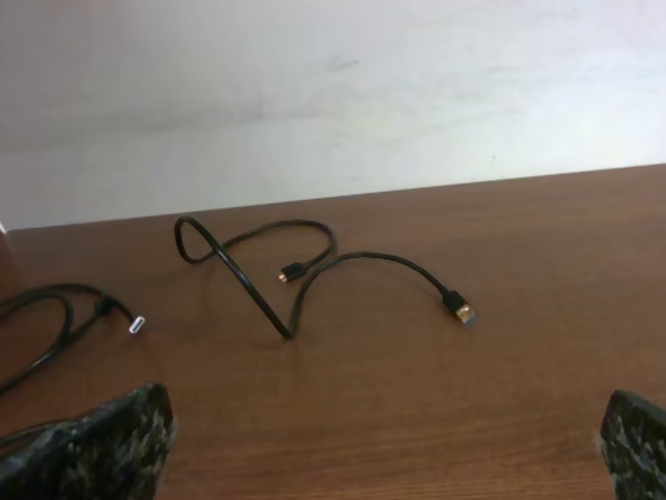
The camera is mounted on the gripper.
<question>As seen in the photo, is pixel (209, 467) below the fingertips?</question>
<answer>yes</answer>
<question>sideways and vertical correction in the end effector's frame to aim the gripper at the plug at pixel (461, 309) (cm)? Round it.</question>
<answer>right: 5 centimeters, down: 14 centimeters</answer>
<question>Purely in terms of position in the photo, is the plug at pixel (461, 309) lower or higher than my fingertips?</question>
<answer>higher</answer>
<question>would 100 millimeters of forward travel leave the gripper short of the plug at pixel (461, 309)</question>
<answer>yes</answer>
